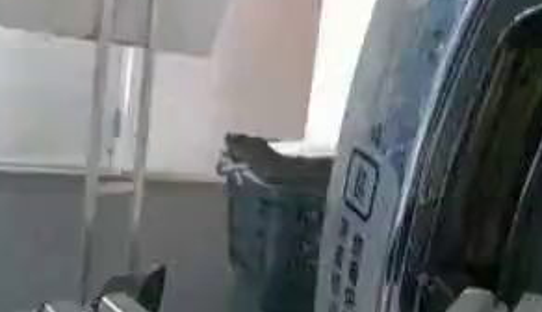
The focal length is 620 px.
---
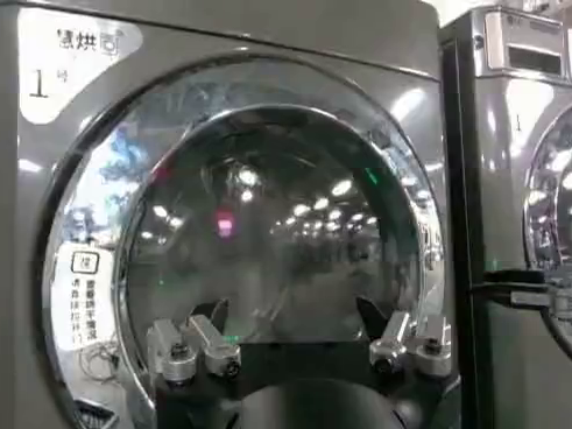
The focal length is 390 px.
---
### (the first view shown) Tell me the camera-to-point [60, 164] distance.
3.17 metres

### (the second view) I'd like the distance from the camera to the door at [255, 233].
0.52 metres

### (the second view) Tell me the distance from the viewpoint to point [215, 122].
0.47 metres

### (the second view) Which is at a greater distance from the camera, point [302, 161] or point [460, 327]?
point [460, 327]

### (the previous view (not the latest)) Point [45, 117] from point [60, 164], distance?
0.25 metres

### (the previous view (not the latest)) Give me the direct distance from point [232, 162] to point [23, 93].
1.91 metres

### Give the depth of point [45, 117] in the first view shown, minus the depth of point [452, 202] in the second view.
2.40 metres

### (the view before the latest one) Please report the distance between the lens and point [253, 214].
1.47 metres

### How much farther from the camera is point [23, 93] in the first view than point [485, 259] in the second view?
2.38 metres

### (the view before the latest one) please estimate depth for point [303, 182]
1.38 metres

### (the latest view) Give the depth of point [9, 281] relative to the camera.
0.39 metres

